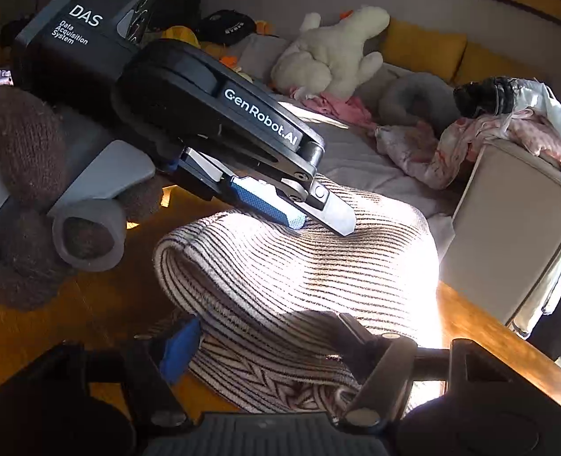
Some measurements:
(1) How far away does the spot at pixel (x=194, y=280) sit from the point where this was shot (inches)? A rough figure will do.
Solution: About 6 in from the camera.
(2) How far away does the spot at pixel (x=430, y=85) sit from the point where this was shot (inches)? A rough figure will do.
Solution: About 42 in from the camera.
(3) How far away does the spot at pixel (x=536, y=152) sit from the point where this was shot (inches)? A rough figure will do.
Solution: About 20 in from the camera.
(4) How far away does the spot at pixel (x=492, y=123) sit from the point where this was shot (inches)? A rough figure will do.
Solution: About 22 in from the camera.
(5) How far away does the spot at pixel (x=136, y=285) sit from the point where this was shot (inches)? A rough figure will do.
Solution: About 8 in from the camera.
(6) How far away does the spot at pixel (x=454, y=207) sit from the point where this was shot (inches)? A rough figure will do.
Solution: About 26 in from the camera.
